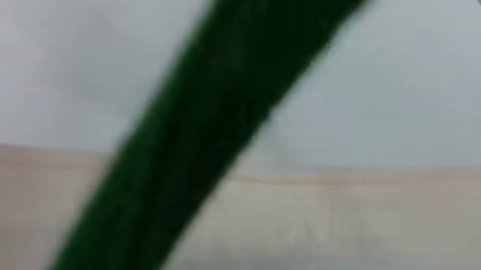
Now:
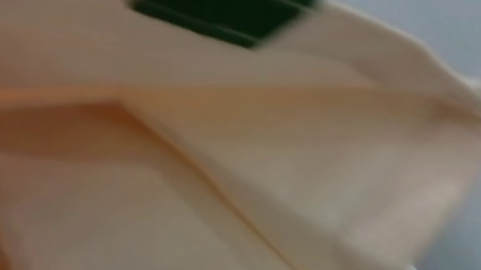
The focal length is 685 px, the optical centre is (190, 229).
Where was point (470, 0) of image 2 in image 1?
out of view
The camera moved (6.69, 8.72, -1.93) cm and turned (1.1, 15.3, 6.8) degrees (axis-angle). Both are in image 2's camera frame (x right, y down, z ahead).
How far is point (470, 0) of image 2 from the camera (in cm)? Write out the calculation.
In image 1: out of view, so can't triangulate
Depth by eye ≈ 35.8 cm
